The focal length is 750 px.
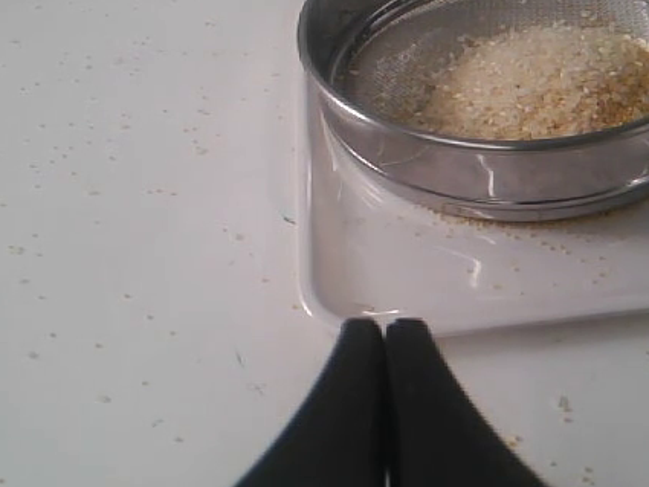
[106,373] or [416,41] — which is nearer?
[106,373]

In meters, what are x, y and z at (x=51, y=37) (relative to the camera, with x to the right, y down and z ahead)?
(-0.167, -0.127, 0.466)

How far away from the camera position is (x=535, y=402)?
260 millimetres

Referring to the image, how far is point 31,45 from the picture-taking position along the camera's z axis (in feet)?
1.515

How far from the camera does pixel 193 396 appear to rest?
0.280 meters

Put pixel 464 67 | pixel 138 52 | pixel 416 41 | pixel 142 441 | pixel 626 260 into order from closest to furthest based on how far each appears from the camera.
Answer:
pixel 142 441 < pixel 626 260 < pixel 464 67 < pixel 416 41 < pixel 138 52

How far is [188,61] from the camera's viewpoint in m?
0.431

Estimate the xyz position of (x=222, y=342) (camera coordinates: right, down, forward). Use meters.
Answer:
(-0.039, 0.037, 0.294)

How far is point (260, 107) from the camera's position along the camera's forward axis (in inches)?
15.49

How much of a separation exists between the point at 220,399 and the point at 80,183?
147 mm

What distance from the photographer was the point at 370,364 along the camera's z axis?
0.100m

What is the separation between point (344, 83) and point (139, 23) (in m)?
0.158

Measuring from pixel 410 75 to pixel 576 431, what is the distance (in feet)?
0.665

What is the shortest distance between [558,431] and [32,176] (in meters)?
0.268

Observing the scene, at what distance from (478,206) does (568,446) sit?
98 millimetres

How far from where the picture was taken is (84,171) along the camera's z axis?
0.374 m

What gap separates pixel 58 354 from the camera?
0.983 ft

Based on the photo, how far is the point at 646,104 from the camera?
306mm

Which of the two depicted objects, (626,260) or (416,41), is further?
(416,41)

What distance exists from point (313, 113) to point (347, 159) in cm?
4.5

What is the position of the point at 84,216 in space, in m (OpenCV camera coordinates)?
(-0.109, -0.013, 0.351)

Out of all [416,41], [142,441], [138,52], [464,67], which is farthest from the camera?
[138,52]

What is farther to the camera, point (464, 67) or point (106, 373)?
point (464, 67)
